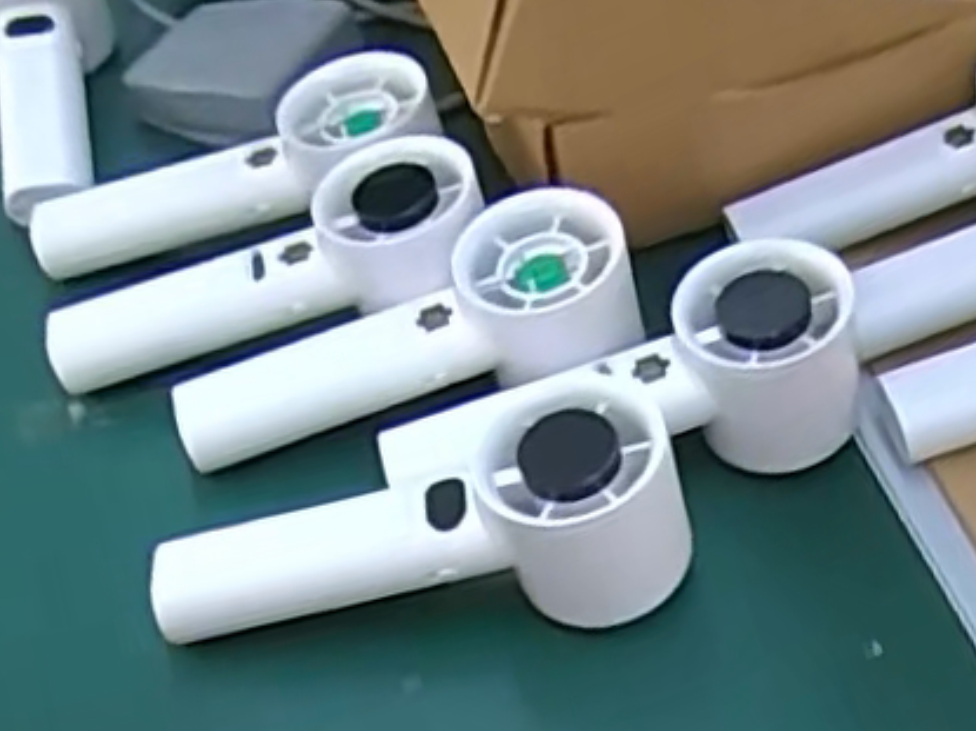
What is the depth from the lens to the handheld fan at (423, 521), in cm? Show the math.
Edge pixels: (151, 607), (680, 480)
True span parallel to the image plane ≈ 16.5 cm
Span in the image = √((680 − 151)² + (607 − 480)²) = 544 px
Focal length ≈ 1340 px
Depth = focal length × true span ÷ span in the image = 1340 × 16.5 ÷ 544 = 40.6 cm
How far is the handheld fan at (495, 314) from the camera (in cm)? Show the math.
Edge pixels: (172, 403), (628, 253)
True span parallel to the image plane ≈ 16.1 cm
Span in the image = √((628 − 172)² + (403 − 253)²) = 480 px
Depth = focal length × true span ÷ span in the image = 1340 × 16.1 ÷ 480 = 44.9 cm
